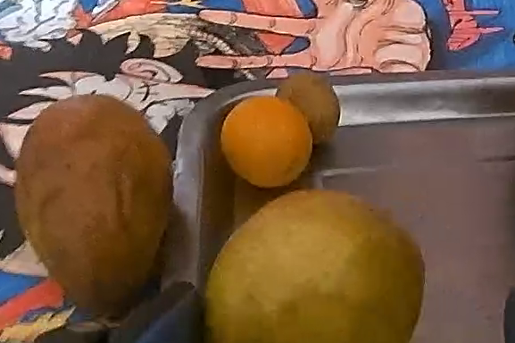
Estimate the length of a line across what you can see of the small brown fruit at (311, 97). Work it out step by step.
Real size ≈ 2.7 cm
Edge pixels: (293, 75), (336, 129)
Apparent size = √((336 - 293)² + (129 - 75)²) = 69 px
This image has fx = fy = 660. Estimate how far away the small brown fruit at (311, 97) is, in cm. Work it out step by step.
Depth = focal length · real size / apparent size = 660 · 2.7 / 69 = 25.8 cm
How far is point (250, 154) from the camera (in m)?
0.230
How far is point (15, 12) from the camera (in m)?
0.360
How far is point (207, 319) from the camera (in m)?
0.139
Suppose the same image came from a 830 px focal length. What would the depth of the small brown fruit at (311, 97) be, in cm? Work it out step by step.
Depth = focal length · real size / apparent size = 830 · 2.7 / 69 = 32.5 cm
